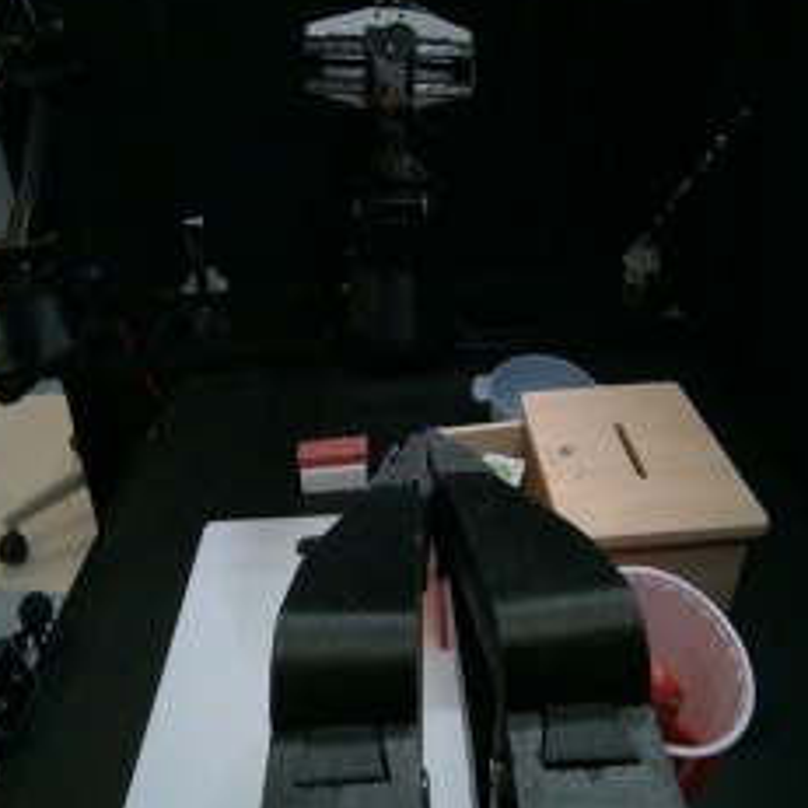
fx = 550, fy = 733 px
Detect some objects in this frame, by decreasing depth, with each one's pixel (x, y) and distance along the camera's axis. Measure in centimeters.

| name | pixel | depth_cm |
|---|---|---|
| red and white eraser | [337, 463] | 58.2 |
| wooden box | [634, 466] | 41.7 |
| red plastic cup | [687, 634] | 35.2 |

